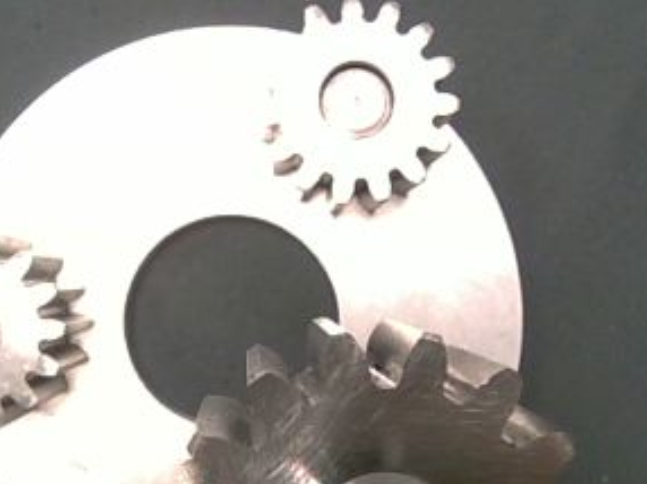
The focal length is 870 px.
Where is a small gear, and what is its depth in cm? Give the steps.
Location: (360, 109)
Edge pixels: (328, 195), (397, 30)
Span in the image = sqrt((397 - 328)^2 + (195 - 30)^2) = 179 px
True span: about 3.6 cm
Depth = focal length * true span / span in the image = 870 * 3.6 / 179 = 17.5 cm
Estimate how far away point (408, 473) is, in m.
0.082
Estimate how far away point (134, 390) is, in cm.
20.2
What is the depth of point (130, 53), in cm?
19.9
